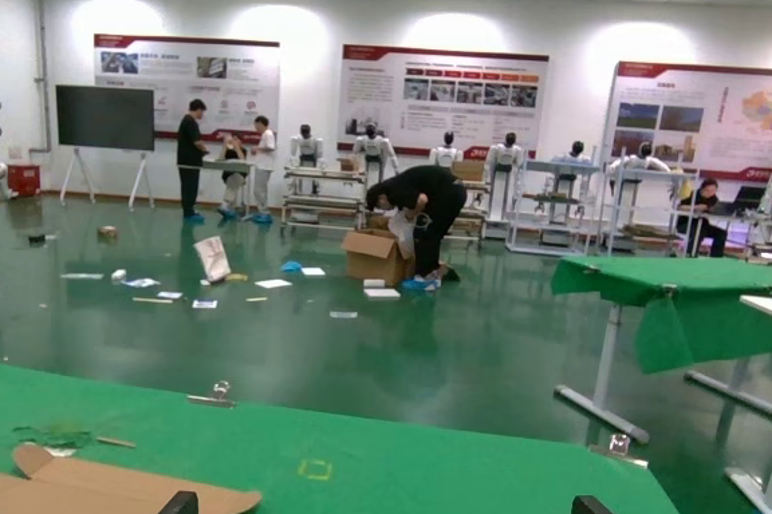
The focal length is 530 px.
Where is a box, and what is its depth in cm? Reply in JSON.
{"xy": [373, 256], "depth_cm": 442.1}
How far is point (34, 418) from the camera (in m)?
0.730
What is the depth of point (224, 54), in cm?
647.6
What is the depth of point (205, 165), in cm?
598.2
